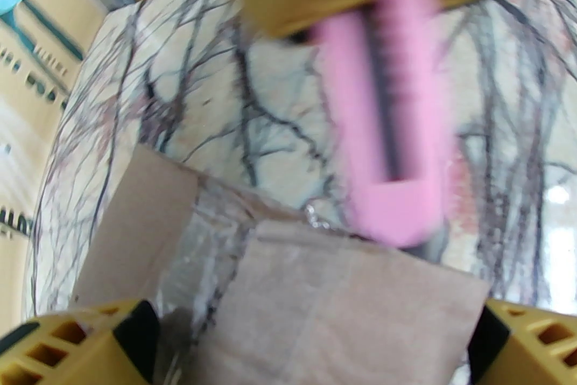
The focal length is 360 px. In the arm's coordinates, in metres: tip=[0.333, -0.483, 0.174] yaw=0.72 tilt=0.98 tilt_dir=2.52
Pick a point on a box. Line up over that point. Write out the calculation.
Box: at (333, 341)
Spot straight below the gripper: (293, 313)
Gap right in the picture ≈ 0.014 m
Gap up in the picture ≈ -0.007 m
Picture right, in the arm's axes = (cos(yaw), sin(yaw)) = (cos(0.72), sin(0.72)) = (0.752, 0.659)
Picture up, in the arm's axes = (-sin(yaw), cos(yaw)) = (-0.659, 0.752)
Move = gap right × picture right + gap up × picture up = 0.014 × (0.752, 0.659) + (-0.007) × (-0.659, 0.752) = (0.015, 0.004) m
Target = tip + move = (0.333, -0.483) + (0.015, 0.004) = (0.348, -0.479) m
Length of the move = √(0.015² + 0.004²) = 0.016 m
Already lined up (within 0.02 m)? 0.016 < 0.02, so yes
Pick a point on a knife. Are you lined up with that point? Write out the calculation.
Knife: at (387, 125)
Spot straight below the gripper: (293, 313)
Gap right in the picture ≈ 0.031 m
Gap up in the picture ≈ 0.039 m
Picture right, in the arm's axes = (cos(yaw), sin(yaw)) = (cos(0.72), sin(0.72)) = (0.752, 0.659)
Picture up, in the arm's axes = (-sin(yaw), cos(yaw)) = (-0.659, 0.752)
Move = gap right × picture right + gap up × picture up = 0.031 × (0.752, 0.659) + 0.039 × (-0.659, 0.752) = (-0.002, 0.050) m
Target = tip + move = (0.333, -0.483) + (-0.002, 0.050) = (0.331, -0.433) m
Length of the move = √((-0.002)² + 0.050²) = 0.050 m
Lined up (within 0.02 m)? 0.050 ≥ 0.02, so no
